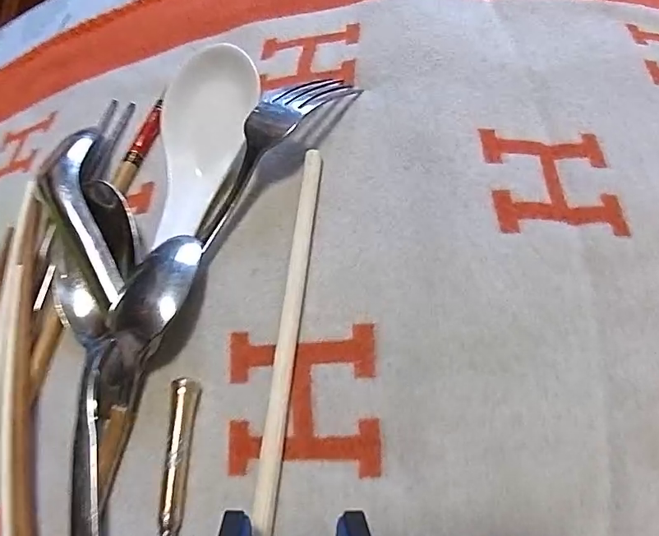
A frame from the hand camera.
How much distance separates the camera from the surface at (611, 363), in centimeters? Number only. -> 13
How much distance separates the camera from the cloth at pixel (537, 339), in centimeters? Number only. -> 14
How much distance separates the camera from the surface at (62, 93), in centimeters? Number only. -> 27
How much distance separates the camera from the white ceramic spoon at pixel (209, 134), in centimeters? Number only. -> 19
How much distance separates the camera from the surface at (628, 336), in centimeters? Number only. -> 13
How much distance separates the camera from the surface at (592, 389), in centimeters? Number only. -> 13
